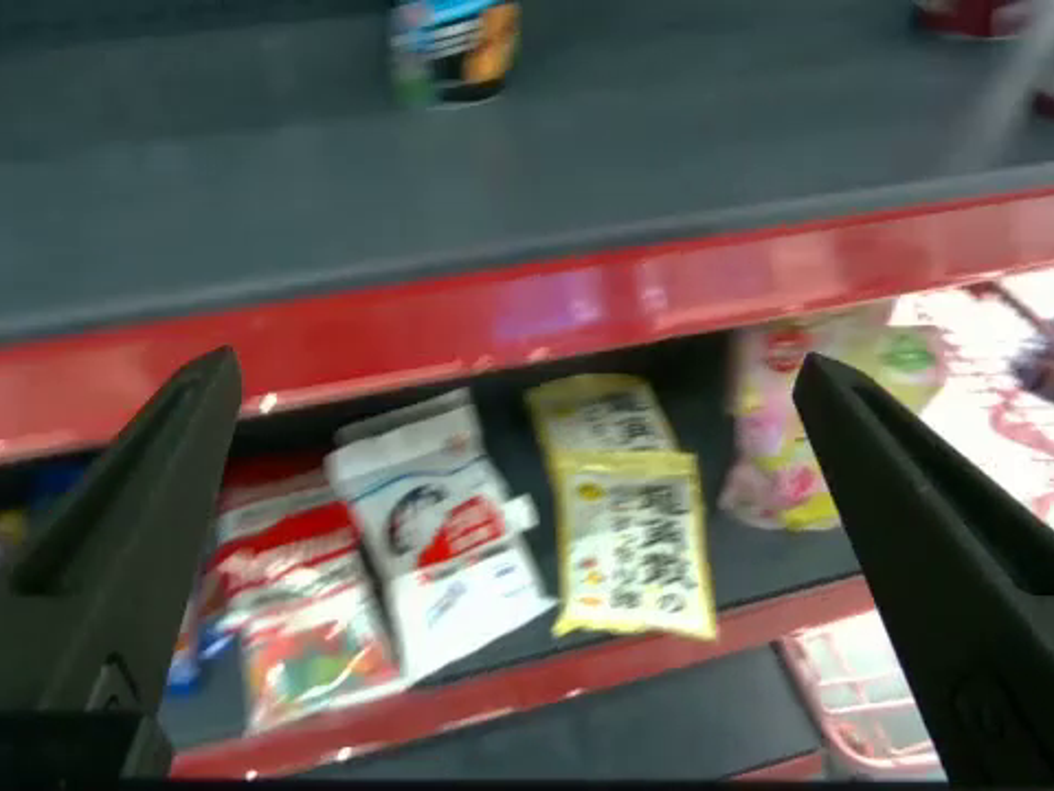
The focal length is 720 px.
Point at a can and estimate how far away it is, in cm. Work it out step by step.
Location: (433, 62)
Endpoints: (391, 52), (514, 52)
Span in pixels = 514 − 391 = 123 px
Real span ≈ 6.4 cm
Distance from the camera = focal length × real span / span in pixels = 720 × 6.4 / 123 = 37.5 cm
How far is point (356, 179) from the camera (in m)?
0.33
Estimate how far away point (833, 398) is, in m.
0.12
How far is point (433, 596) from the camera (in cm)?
60.1
